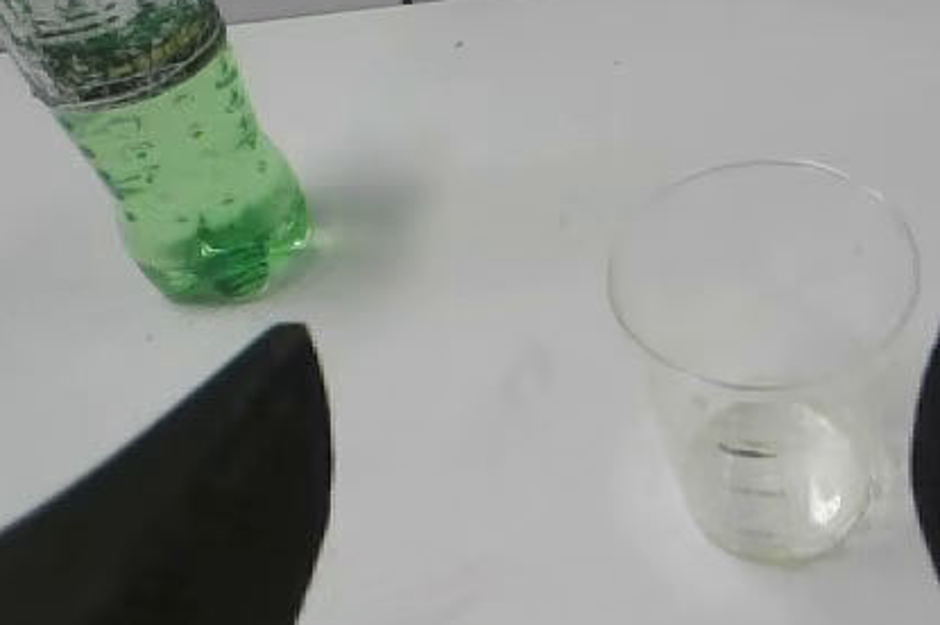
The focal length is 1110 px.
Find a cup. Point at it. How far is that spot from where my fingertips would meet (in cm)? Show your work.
Where the fingertips would meet: at (626, 414), depth ≈ 12.1 cm
Cup: at (764, 277), depth ≈ 34.9 cm
Ahead = object depth − fingertip depth = 34.9 − 12.1 = 22.8 cm
Right of the fingertips ≈ 4.1 cm
Down from the fingertips ≈ 0.5 cm
Distance = √(ahead² + right² + down²) = √(22.8² + 4.1² + 0.5²) = 23.2 cm
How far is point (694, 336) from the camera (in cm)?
35.3
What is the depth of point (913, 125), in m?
0.42
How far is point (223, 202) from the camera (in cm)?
37.5
